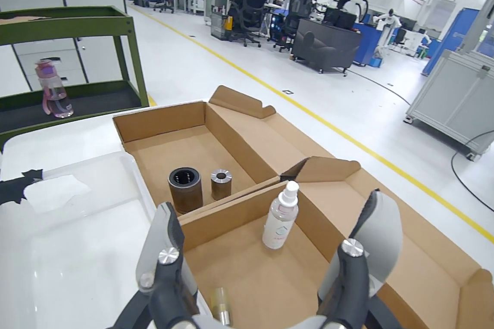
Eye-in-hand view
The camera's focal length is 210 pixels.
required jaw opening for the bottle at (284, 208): 0.039 meters
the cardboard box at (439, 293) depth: 0.312 meters
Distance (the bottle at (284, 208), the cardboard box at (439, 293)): 0.292 meters
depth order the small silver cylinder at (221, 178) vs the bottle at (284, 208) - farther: the small silver cylinder
